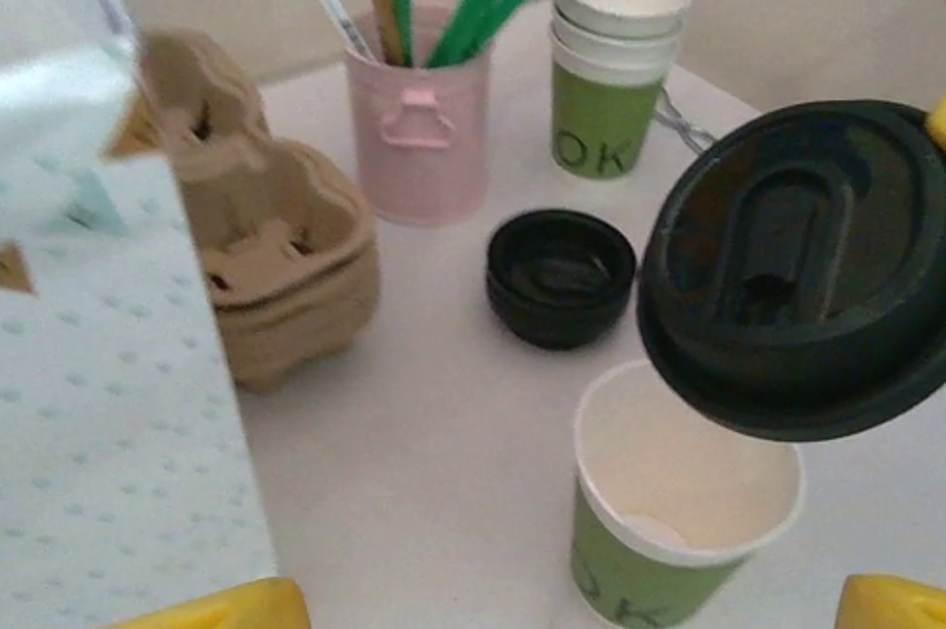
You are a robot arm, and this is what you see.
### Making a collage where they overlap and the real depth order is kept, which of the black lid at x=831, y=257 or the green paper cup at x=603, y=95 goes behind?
the green paper cup

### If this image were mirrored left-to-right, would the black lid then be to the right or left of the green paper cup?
left

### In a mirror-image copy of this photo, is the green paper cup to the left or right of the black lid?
right

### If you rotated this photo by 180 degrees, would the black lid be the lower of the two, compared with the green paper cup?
no

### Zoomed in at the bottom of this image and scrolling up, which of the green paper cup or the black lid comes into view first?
the black lid

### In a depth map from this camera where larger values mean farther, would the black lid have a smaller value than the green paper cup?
yes

